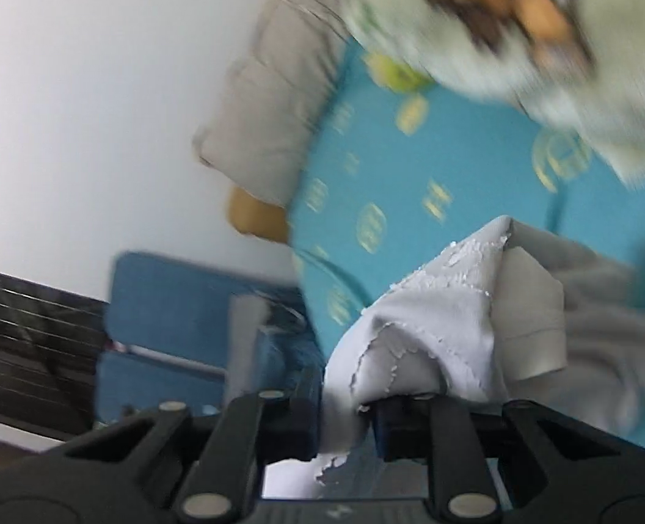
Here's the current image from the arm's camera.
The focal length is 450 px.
(1) What distance is the spot at pixel [101, 441] from the camera at? Answer in cm.
Solution: 7.4 centimeters
(2) What distance is the spot at pixel [426, 250] from the camera at? Answer in cm.
Solution: 56.1 centimeters
(3) What distance is the spot at pixel [94, 25] from the camera at? Answer in cm.
Solution: 113.8 centimeters
(4) What distance is the spot at pixel [385, 52] from the camera at? Answer in cm.
Solution: 38.6 centimeters
(5) What distance is the spot at pixel [121, 90] from the camera at? Answer in cm.
Solution: 124.5 centimeters
(6) What distance is the spot at pixel [8, 256] from the camera at? Answer in cm.
Solution: 139.4 centimeters
